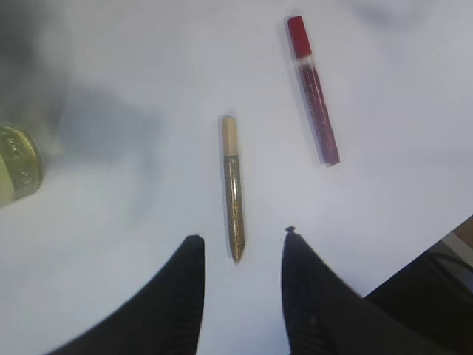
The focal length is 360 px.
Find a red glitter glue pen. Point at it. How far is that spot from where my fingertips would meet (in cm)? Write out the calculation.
Where the fingertips would meet: pixel (243, 261), depth ≈ 12.0 cm
Red glitter glue pen: pixel (306, 64), depth ≈ 31.5 cm
Forward = object depth - fingertip depth = 31.5 - 12.0 = 19.5 cm
Right of the fingertips ≈ 5.8 cm
Down from the fingertips ≈ -11.9 cm
Straight-line distance = √(forward² + right² + down²) = √(19.5² + 5.8² + (-11.9)²) = 23.6 cm
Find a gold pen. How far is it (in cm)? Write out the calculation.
Location: (229, 122)
Edges: (228, 117), (238, 262)
Apparent size = √((238 - 228)² + (262 - 117)²) = 145 px
Physical size ≈ 12.7 cm
Distance from the camera = focal length × physical size / apparent size = 360 × 12.7 / 145 = 31.5 cm
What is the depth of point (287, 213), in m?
0.334
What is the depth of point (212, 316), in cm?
34.1
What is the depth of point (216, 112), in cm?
31.6
